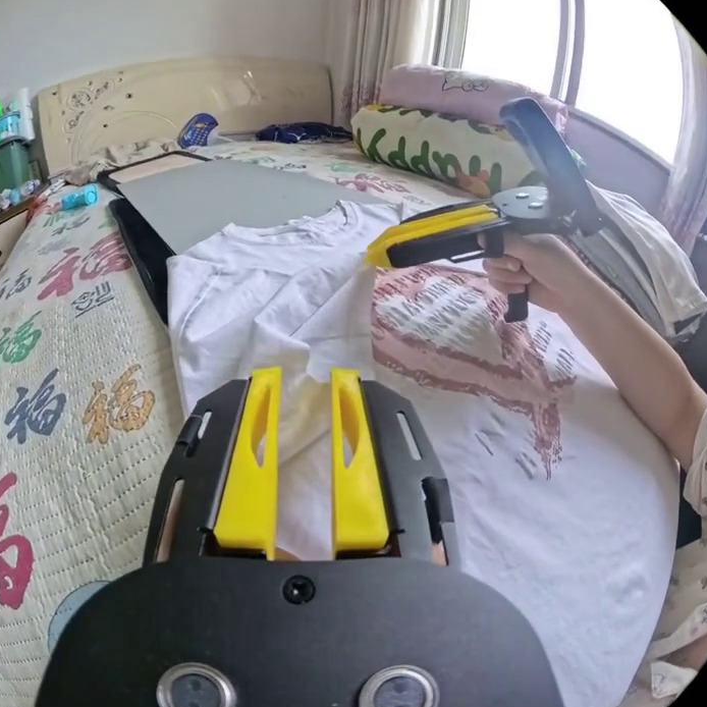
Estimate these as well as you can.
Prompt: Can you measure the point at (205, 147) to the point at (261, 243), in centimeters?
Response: 197.1 centimeters.

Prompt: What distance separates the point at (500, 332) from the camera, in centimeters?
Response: 40.7 centimeters.

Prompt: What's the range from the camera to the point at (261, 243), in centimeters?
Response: 49.9 centimeters.

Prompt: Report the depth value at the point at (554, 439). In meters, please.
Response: 0.294 meters.

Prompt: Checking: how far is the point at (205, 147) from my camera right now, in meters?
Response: 1.625 meters.

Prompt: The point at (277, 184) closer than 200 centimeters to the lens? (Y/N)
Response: Y.

